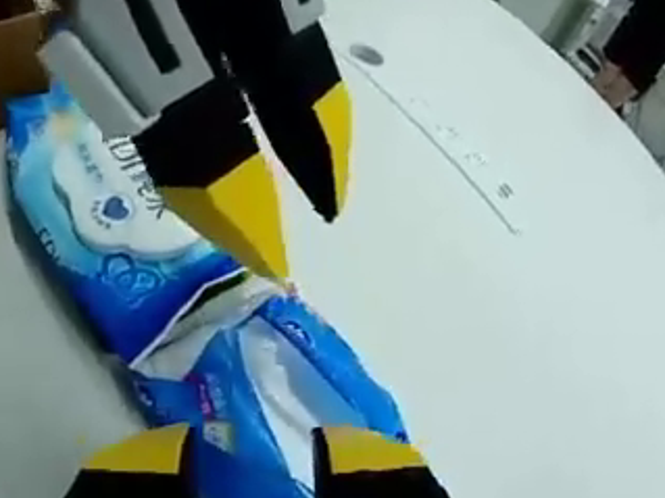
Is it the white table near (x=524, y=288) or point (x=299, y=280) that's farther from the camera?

That would be the white table near (x=524, y=288).

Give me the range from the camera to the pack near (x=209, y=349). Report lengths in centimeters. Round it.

It's roughly 19 cm from the lens.

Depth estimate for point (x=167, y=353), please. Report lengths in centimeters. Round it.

Somewhere near 19 cm.

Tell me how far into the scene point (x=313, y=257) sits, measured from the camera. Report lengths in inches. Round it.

About 11 in from the camera.

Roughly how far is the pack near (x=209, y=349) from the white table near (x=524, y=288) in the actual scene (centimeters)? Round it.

About 28 cm apart.

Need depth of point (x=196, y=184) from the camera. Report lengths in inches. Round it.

Close to 4 in.

